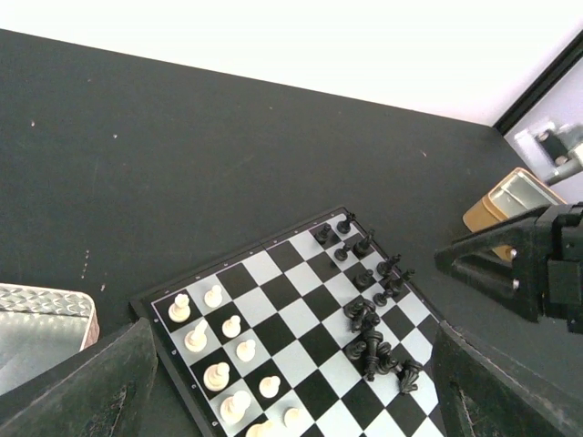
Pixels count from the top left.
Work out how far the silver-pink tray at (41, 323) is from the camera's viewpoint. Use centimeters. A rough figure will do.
28 centimeters

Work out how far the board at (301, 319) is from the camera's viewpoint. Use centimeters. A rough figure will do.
35 centimeters

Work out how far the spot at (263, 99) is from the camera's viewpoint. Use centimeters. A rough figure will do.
60 centimeters

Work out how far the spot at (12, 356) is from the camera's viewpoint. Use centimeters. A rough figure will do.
26 centimeters

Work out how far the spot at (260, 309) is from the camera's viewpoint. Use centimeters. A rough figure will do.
34 centimeters

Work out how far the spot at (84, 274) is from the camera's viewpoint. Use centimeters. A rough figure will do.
32 centimeters

